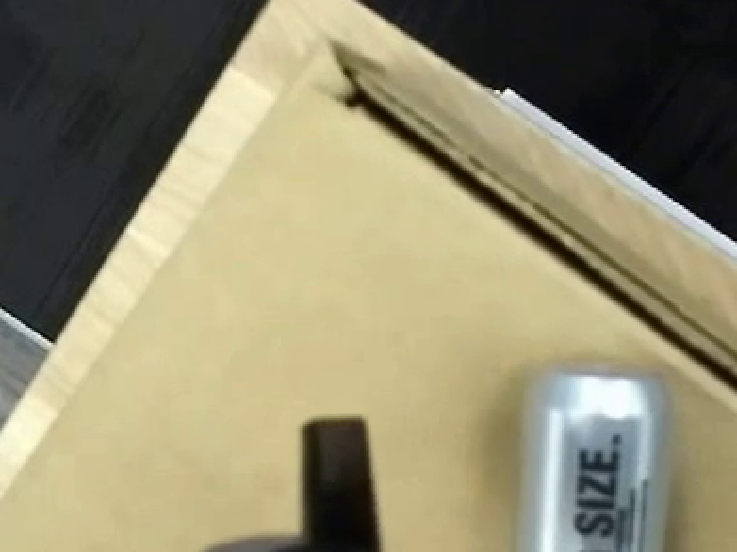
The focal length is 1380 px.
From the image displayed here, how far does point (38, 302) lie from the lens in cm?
118.5

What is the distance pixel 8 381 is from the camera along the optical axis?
119.8 cm

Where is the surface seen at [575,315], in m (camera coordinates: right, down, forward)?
(0.030, 0.006, 0.202)

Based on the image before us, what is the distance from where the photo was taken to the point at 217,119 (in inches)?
11.44

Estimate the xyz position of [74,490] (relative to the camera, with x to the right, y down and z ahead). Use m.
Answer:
(-0.046, 0.034, 0.213)

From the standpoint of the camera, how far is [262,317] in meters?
0.207

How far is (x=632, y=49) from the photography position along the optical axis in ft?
3.619

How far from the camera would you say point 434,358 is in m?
0.204

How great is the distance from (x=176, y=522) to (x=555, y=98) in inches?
36.90

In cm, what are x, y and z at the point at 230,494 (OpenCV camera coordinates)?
(-2.1, 3.4, 21.0)

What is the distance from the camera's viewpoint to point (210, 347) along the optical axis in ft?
0.684

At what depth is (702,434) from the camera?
0.660ft

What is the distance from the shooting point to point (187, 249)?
0.683 ft
